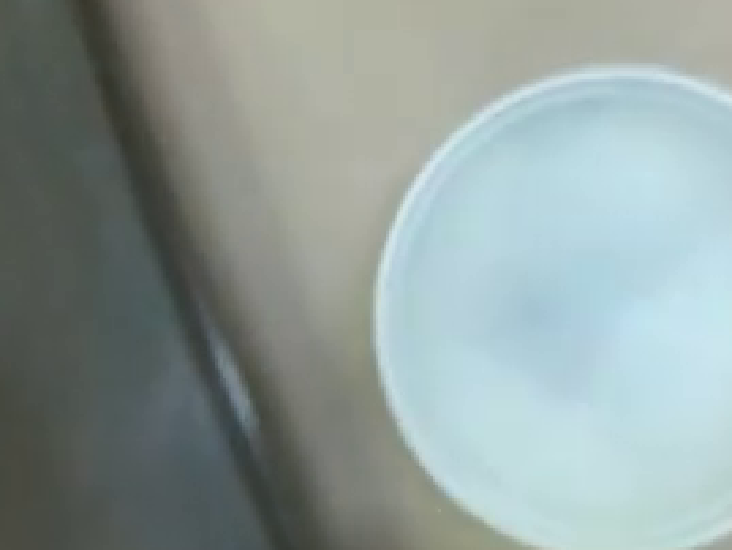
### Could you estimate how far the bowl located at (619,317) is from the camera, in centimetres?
26.5 centimetres.

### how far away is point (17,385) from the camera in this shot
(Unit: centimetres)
27.4 centimetres.

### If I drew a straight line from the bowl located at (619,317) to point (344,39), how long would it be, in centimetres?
10.9 centimetres.

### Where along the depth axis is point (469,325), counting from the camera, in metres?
0.266 metres.

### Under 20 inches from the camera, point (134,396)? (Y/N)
Y.

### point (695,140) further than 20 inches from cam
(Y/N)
N.

